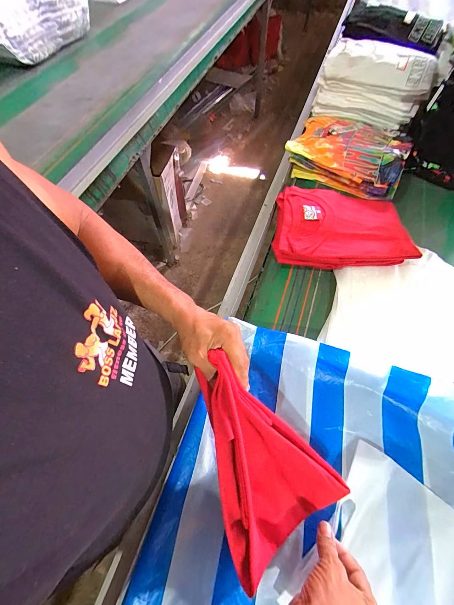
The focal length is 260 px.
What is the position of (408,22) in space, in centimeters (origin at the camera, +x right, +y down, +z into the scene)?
(58.8, -90.8, 84.5)

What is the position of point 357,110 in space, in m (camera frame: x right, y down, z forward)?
(0.394, -0.580, 0.789)

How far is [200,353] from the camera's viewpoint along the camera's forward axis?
35.2cm

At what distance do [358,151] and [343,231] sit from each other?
274 millimetres

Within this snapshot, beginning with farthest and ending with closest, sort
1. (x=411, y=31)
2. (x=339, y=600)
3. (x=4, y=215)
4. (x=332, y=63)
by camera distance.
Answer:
(x=411, y=31), (x=332, y=63), (x=339, y=600), (x=4, y=215)

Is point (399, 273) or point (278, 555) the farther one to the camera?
point (399, 273)

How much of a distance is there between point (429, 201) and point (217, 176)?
5.192 ft

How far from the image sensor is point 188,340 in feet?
1.189

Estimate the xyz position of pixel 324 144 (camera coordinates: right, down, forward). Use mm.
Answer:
(267, -431, 712)

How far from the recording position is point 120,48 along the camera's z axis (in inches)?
42.42

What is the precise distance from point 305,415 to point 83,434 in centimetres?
36.4

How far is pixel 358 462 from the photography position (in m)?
0.395

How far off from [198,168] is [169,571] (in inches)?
81.94

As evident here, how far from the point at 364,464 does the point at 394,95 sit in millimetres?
948

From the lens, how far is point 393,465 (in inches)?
15.86

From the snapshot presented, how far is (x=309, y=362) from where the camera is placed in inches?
18.73

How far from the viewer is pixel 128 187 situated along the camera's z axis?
135.3 centimetres

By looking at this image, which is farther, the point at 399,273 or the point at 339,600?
the point at 399,273

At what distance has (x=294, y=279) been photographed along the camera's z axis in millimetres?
580

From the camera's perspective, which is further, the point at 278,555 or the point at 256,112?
the point at 256,112

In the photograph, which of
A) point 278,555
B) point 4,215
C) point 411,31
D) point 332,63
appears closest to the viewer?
point 4,215

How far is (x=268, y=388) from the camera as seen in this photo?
475 millimetres

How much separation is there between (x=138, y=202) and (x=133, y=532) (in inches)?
55.29
